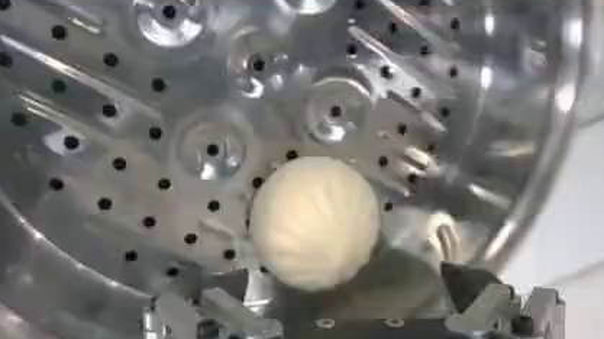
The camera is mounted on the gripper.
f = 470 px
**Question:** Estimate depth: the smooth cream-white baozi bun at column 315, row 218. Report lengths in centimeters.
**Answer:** 24.3 cm.

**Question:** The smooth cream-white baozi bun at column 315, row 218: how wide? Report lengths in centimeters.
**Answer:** 6.9 cm.

